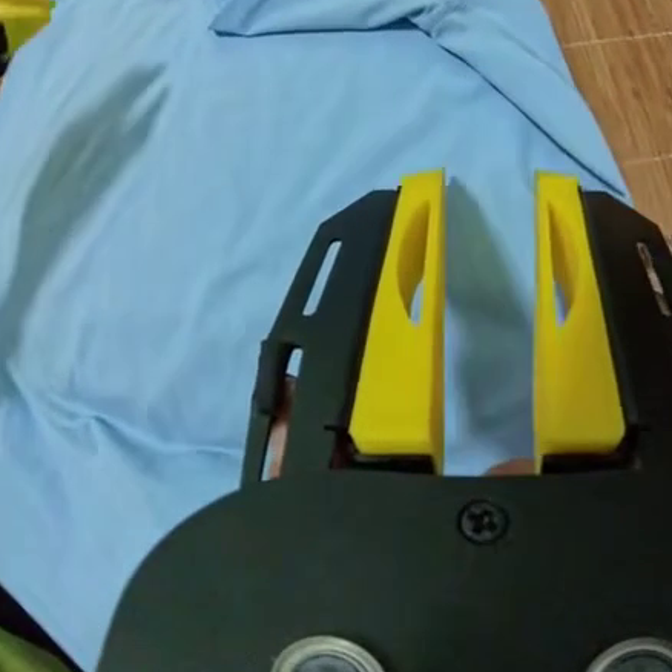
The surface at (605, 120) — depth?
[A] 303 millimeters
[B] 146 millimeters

[B]

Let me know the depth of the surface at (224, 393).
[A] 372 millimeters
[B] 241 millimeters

[B]

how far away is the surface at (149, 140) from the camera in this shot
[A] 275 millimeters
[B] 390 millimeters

[A]

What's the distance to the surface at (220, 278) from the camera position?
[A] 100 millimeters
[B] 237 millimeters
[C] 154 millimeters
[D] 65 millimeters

[B]

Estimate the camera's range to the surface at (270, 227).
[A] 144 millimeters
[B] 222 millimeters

[B]

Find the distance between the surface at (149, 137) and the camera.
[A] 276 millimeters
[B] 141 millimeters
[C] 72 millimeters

[A]

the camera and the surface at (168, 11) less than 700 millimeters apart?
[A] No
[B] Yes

[B]

